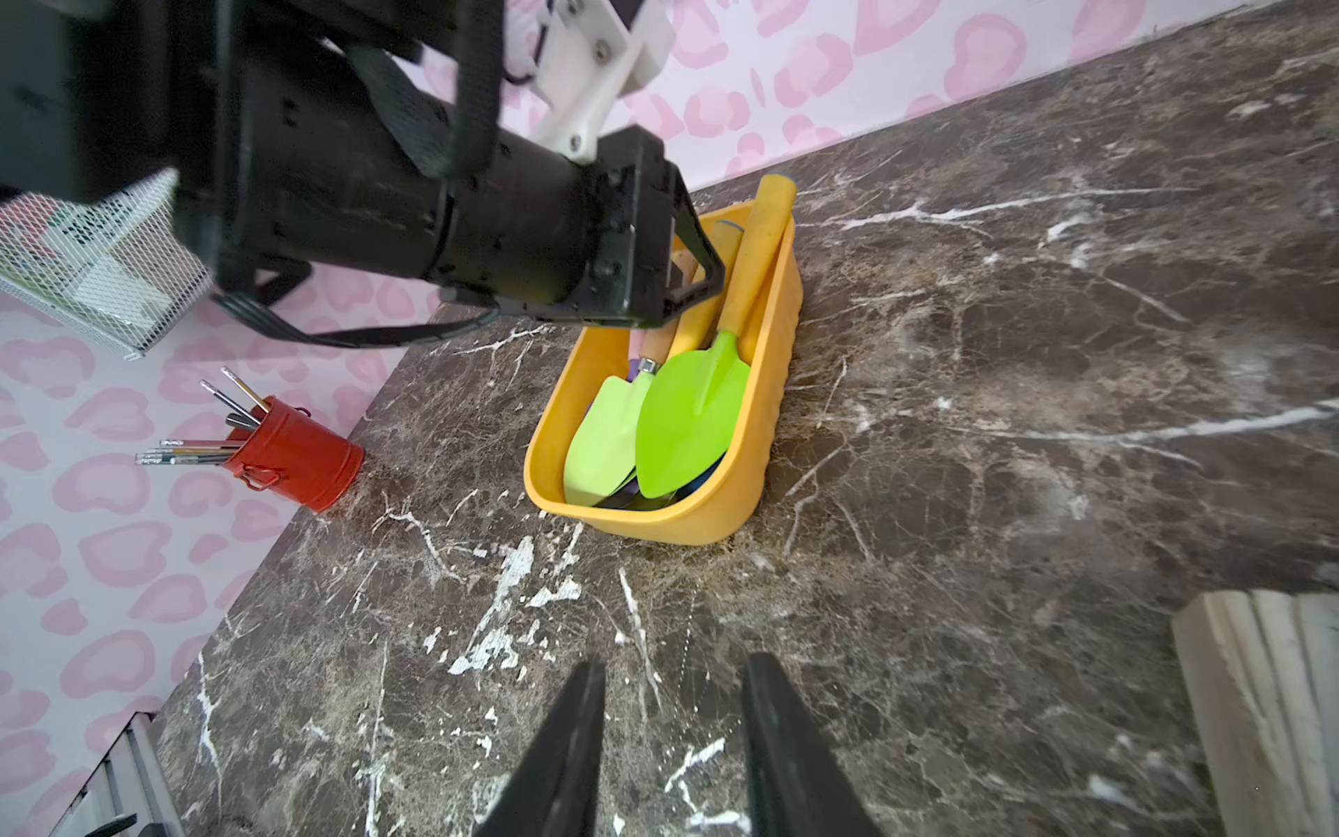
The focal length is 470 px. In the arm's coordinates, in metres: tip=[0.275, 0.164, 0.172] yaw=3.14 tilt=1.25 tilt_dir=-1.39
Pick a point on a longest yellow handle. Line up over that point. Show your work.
Longest yellow handle: pixel (774, 201)
Where the gripper would land: (851, 788)
Error right in the picture ≈ 0.046 m (measured in the arm's xy plane; from this camera angle, the point appears left of the landing spot)
Error up in the picture ≈ 0.275 m
Picture right, in the arm's axes = (cos(yaw), sin(yaw)) = (cos(3.14), sin(3.14)) = (-1.000, 0.002)
Picture up, in the arm's axes = (-sin(yaw), cos(yaw)) = (-0.002, -1.000)
Move = error right × picture right + error up × picture up = 0.046 × (-1.000, 0.002) + 0.275 × (-0.002, -1.000) = (-0.047, -0.275) m
Target = tip + move = (0.275, 0.164) + (-0.047, -0.275) = (0.228, -0.111) m
Distance to move = √((-0.047)² + (-0.275)²) = 0.279 m
Already lined up (within 0.02 m)? 0.279 ≥ 0.02, so no
